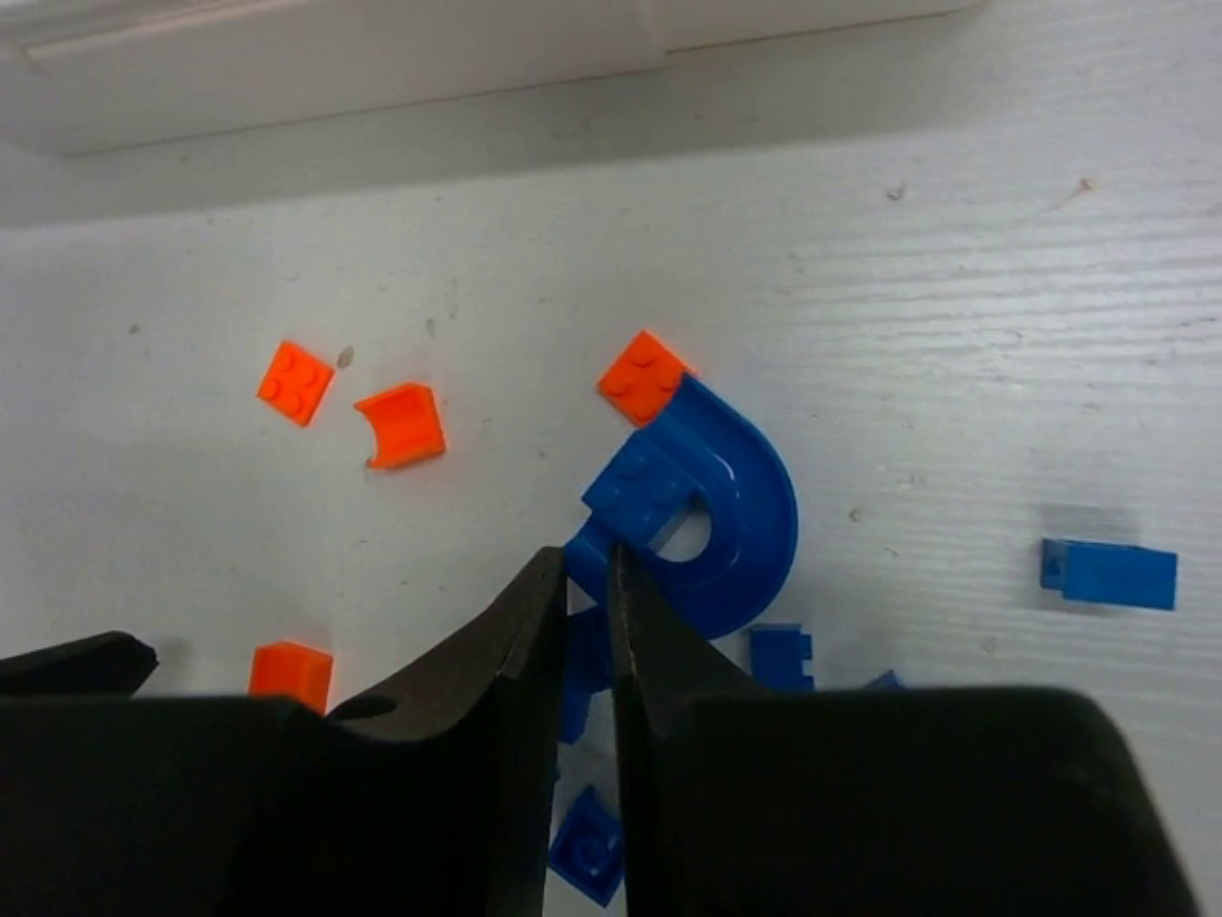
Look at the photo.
Q1. Could you tell me the width of the small orange brick at (642, 381)? Tell me briefly.
A1. Somewhere near 1.6cm.

Q2. Give me the depth of the small orange brick at (642, 381). Tell me briefly.
A2. About 15.9cm.

Q3. How far is the small blue lego at (1089, 572) from me, looking through this camera? Tell me briefly.
A3. 12.2cm or so.

